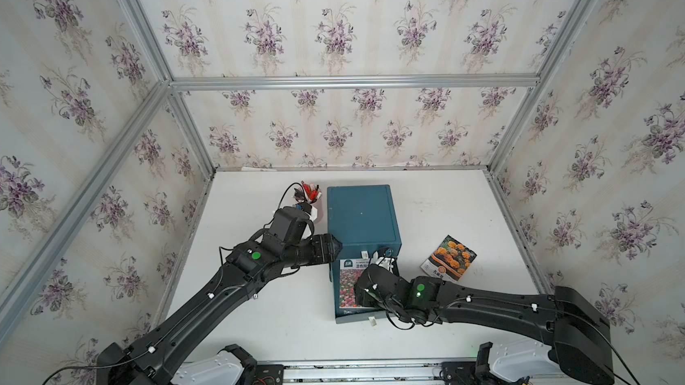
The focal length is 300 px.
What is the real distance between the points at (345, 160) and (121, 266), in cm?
81.5
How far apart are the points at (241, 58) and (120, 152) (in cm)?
43.7
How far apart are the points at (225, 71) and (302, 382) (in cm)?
93.5
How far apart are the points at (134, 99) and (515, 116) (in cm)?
123.4
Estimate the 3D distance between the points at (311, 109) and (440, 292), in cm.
76.5
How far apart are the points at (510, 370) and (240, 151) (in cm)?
109.5
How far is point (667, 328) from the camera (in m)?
0.627
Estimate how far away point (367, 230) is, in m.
0.774
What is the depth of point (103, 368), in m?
0.386
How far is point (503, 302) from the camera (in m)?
0.488
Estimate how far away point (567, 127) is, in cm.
90.7
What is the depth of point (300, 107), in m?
1.060
